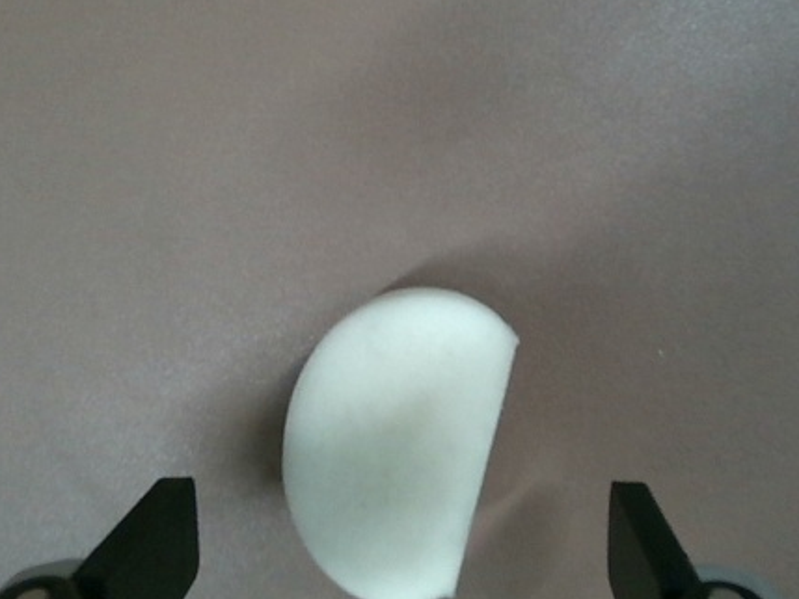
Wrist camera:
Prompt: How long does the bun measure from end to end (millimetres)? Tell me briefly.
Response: Lengthwise, the bun comes in at around 62 millimetres.

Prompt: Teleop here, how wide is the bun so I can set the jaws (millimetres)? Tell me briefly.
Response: The span of the bun from edge to edge is 44 millimetres.

